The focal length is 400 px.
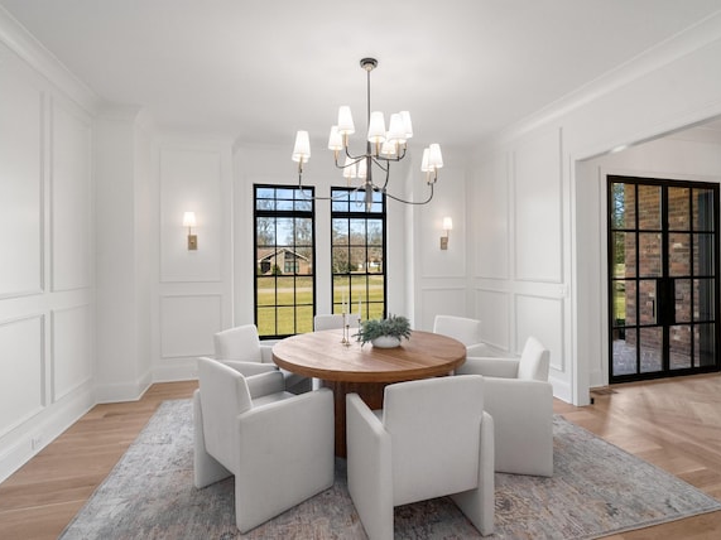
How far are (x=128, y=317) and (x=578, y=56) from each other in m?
4.46

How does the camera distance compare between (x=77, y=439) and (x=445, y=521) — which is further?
(x=77, y=439)

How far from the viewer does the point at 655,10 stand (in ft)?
7.56

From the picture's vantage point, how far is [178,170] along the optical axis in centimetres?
458

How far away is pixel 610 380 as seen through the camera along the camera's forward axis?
4.24 meters

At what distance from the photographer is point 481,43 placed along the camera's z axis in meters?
2.70

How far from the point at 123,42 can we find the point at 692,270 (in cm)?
599

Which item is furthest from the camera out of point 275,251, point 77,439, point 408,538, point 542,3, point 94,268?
point 275,251

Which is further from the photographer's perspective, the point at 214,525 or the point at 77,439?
the point at 77,439

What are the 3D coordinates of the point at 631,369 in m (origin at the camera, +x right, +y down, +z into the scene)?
(3.00, 1.09, 4.34)

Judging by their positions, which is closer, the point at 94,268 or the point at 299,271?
the point at 94,268

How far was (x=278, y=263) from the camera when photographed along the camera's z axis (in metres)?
5.20

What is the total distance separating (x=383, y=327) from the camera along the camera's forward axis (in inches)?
111

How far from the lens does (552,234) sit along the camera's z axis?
3949mm

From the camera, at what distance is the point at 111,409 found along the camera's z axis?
373 centimetres

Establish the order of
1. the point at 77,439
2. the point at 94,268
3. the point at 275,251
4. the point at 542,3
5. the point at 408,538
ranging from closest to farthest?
the point at 408,538
the point at 542,3
the point at 77,439
the point at 94,268
the point at 275,251

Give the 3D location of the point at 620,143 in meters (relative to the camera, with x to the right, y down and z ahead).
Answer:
(2.09, -1.02, 3.17)

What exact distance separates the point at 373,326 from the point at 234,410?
1.13m

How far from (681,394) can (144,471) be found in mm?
4756

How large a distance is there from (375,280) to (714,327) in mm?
4123

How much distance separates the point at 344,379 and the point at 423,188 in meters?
3.59

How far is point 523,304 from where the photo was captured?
4.39 meters

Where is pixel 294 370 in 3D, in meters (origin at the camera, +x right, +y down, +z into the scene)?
(-0.39, 0.60, 2.39)
